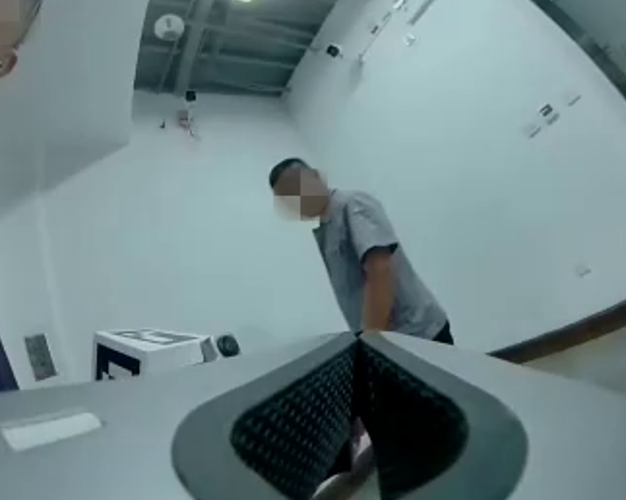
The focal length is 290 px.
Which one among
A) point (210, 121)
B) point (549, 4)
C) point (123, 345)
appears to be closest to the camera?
point (123, 345)

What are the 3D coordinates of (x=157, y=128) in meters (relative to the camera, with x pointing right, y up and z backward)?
(-1.258, 0.905, -2.117)

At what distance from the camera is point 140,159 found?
1949 mm

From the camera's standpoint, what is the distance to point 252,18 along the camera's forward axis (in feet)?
6.456

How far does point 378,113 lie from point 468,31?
0.907 meters

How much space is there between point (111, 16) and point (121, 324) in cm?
157.1

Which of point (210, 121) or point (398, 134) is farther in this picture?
point (210, 121)

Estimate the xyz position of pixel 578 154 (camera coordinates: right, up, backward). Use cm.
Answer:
(144.5, 47.2, -115.8)

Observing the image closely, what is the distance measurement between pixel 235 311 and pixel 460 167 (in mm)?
1719

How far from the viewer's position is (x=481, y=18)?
1273 mm

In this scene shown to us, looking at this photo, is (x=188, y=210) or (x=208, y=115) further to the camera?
(x=208, y=115)

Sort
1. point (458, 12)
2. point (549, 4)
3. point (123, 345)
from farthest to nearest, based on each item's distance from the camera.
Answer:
point (458, 12)
point (549, 4)
point (123, 345)

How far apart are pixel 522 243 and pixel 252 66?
8.999ft

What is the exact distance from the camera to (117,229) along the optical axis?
1.704 meters

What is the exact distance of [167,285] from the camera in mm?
1734

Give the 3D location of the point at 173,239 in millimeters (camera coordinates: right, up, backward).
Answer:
(-898, 48, -1863)

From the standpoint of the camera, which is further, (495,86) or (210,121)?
(210,121)

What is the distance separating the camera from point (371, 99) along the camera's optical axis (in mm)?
2108

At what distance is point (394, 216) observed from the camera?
2.267 m

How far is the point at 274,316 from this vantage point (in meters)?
1.964

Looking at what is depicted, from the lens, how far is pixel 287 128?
282.0 centimetres

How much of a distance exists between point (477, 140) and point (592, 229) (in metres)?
0.884

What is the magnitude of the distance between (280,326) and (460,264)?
1303 millimetres
